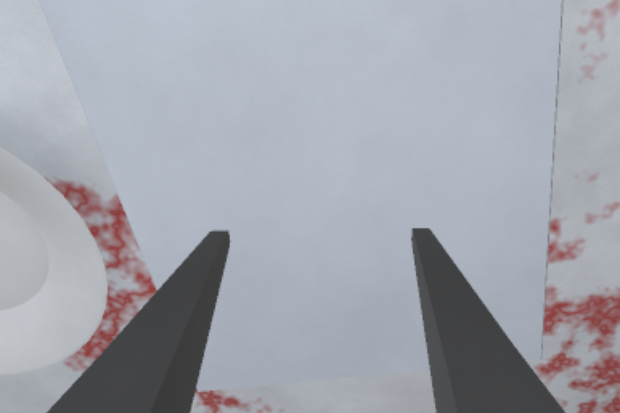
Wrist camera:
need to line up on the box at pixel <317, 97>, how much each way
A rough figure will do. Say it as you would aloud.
Zero centimetres left / four centimetres up.
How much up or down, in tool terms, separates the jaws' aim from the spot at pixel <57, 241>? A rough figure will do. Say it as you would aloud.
Seven centimetres down.
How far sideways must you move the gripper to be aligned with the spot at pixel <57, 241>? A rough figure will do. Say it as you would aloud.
Fifteen centimetres left.
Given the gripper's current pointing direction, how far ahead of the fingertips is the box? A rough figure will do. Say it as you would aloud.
Three centimetres.
